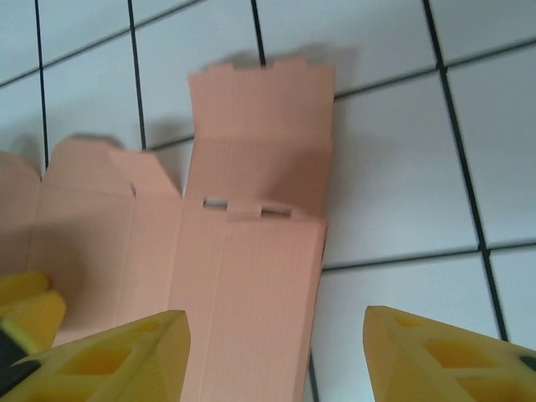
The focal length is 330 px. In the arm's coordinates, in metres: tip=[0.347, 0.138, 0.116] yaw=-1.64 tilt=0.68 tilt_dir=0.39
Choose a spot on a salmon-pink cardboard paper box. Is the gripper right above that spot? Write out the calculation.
Salmon-pink cardboard paper box: pixel (228, 251)
Where the gripper would land: (335, 286)
Offset right in the picture ≈ -0.068 m
Offset up in the picture ≈ 0.021 m
Picture right, in the arm's axes = (cos(yaw), sin(yaw)) = (cos(-1.64), sin(-1.64)) = (-0.069, -0.998)
Picture up, in the arm's axes = (-sin(yaw), cos(yaw)) = (0.998, -0.069)
Move = offset right × picture right + offset up × picture up = -0.068 × (-0.069, -0.998) + 0.021 × (0.998, -0.069) = (0.026, 0.066) m
Goal = tip + move = (0.347, 0.138) + (0.026, 0.066) = (0.373, 0.204) m
Length of the move = √(0.026² + 0.066²) = 0.071 m
Lined up (within 0.02 m)? 0.071 ≥ 0.02, so no
